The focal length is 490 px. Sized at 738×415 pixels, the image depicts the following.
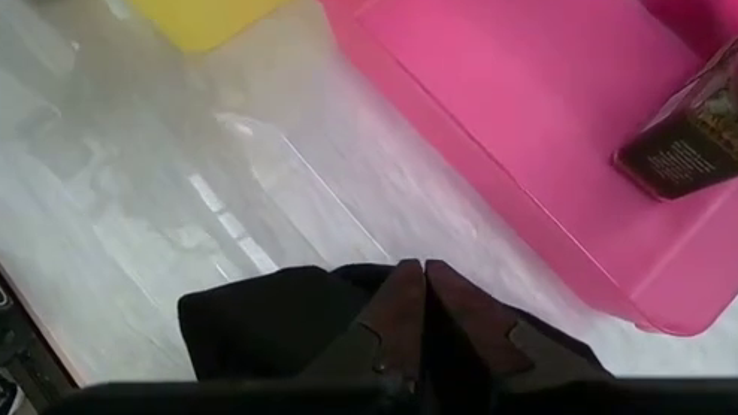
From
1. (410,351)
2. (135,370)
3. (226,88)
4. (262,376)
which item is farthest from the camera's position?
(226,88)

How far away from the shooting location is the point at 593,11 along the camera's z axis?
0.308m

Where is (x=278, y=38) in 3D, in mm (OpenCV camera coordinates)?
(-56, -106, 303)

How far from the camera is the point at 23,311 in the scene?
0.267 metres

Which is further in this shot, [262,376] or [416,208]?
[416,208]

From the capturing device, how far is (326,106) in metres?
0.293

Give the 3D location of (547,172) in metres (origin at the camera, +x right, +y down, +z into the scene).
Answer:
(0.105, -0.021, 0.285)

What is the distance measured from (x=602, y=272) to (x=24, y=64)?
0.344 m

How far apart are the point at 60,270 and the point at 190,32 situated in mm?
152

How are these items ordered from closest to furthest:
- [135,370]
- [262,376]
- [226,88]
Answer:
1. [262,376]
2. [135,370]
3. [226,88]

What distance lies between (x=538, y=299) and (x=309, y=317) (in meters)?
0.131

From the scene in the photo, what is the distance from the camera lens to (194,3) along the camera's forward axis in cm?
26.0

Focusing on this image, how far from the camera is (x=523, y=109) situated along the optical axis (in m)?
0.293

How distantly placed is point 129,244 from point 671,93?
0.335 meters

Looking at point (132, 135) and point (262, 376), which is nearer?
point (262, 376)

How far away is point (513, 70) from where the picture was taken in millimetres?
299

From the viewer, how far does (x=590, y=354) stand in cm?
23.5

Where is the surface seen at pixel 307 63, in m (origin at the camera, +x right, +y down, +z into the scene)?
(-0.038, -0.089, 0.299)

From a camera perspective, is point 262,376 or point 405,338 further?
point 262,376

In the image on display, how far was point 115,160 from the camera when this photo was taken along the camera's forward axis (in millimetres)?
285

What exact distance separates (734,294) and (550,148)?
12.1 centimetres

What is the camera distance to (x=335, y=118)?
0.957ft
